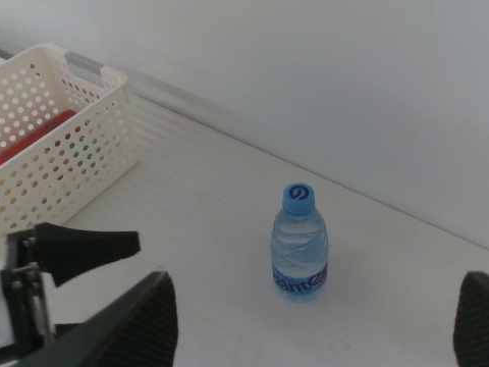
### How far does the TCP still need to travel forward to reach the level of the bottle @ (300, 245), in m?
roughly 0.314 meters

